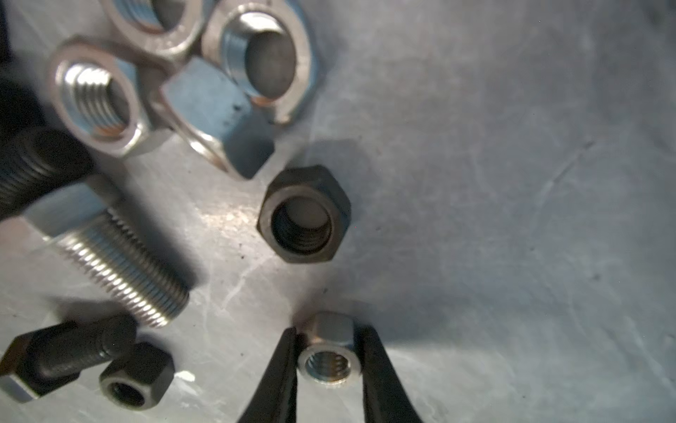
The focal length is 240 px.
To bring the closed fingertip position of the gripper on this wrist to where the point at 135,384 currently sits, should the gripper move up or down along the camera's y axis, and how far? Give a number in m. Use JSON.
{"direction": "down", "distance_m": 0.018}

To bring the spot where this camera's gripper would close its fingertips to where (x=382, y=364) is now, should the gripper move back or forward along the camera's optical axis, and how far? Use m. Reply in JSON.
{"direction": "back", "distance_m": 0.022}

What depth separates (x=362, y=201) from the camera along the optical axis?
0.242 feet

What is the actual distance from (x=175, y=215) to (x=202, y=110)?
0.158ft

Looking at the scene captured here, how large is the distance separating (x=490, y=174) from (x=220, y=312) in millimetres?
107

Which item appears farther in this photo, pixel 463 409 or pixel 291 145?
pixel 463 409

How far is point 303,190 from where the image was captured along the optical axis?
59mm

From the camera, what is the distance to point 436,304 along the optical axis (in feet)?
0.285

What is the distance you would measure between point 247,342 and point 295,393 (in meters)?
0.032

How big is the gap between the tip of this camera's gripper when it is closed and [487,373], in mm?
68

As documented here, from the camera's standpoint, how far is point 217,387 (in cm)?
11.6

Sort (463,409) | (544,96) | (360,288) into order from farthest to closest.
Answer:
1. (463,409)
2. (360,288)
3. (544,96)

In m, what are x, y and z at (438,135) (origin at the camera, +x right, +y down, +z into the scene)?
(0.030, -0.018, 0.065)

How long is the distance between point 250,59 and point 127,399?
0.462 ft

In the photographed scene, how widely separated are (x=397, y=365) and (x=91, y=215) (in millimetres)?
118

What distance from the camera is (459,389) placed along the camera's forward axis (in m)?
0.103

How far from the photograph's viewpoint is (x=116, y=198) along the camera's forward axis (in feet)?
0.241

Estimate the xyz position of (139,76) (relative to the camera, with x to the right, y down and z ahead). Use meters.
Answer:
(-0.046, -0.029, 0.057)

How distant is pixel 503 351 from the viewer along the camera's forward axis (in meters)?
0.093

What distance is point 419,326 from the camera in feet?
0.301

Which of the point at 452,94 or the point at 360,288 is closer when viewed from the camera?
the point at 452,94

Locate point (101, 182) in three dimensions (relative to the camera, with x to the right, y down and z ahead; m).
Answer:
(-0.069, -0.007, 0.072)

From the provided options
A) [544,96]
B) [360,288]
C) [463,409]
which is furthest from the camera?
[463,409]

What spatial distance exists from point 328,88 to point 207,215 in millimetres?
54

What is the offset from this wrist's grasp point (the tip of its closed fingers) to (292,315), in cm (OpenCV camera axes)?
(-1.4, -0.9, 0.0)

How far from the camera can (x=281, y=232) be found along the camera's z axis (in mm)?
68
